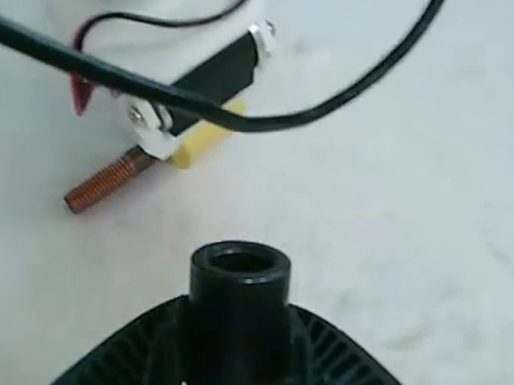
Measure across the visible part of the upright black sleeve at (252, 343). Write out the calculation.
Actual size ≈ 2.2 cm
Edge pixels: (183, 343), (290, 343)
Apparent size = 290 - 183 = 107 px
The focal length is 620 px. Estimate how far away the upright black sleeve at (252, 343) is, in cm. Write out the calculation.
Distance from the camera = focal length × actual size / apparent size = 620 × 2.2 / 107 = 12.7 cm
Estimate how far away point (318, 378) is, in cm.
10.7
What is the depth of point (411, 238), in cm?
24.6
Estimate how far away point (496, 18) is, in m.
0.295
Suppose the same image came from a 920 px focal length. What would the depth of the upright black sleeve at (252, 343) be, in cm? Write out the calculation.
Distance from the camera = focal length × actual size / apparent size = 920 × 2.2 / 107 = 18.9 cm
